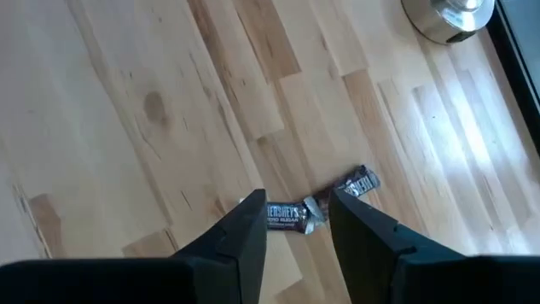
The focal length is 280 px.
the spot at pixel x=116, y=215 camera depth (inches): 9.1
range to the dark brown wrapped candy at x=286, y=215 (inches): 10.4
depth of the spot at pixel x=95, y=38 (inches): 9.6
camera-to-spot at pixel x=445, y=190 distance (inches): 13.4
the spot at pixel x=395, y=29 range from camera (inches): 13.8
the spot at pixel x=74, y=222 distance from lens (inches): 8.7
